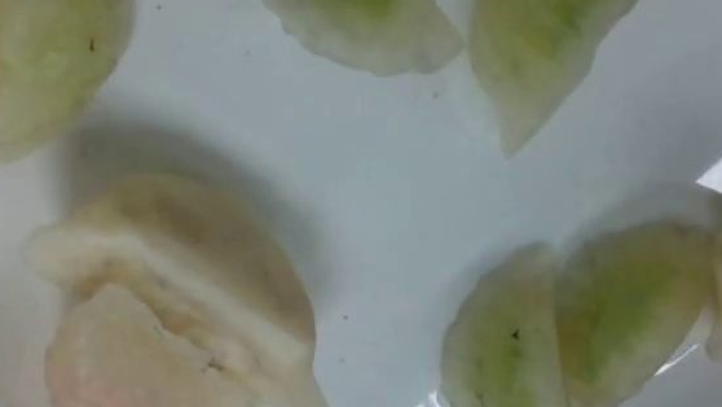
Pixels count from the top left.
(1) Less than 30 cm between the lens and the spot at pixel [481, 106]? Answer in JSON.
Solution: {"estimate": true}
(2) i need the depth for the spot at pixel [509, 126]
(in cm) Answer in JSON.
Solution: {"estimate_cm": 21.8}
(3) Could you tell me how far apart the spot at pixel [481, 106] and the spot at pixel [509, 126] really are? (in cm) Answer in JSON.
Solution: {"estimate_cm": 0.7}
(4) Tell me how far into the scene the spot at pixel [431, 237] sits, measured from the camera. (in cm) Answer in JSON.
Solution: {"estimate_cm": 22.9}
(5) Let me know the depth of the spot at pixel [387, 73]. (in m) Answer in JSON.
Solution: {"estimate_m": 0.194}
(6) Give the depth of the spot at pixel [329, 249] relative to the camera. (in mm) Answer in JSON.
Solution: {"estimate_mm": 224}
